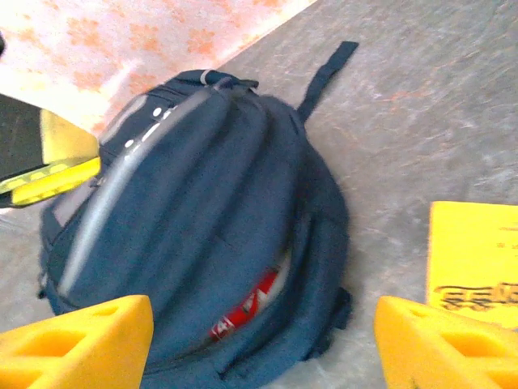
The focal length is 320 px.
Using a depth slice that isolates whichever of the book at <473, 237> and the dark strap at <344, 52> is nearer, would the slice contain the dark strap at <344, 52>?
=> no
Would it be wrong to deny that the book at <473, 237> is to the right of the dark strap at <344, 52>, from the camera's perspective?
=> yes
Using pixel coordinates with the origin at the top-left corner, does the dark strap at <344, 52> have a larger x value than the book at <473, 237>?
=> no
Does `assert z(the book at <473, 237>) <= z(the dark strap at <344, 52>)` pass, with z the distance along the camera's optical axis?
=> yes
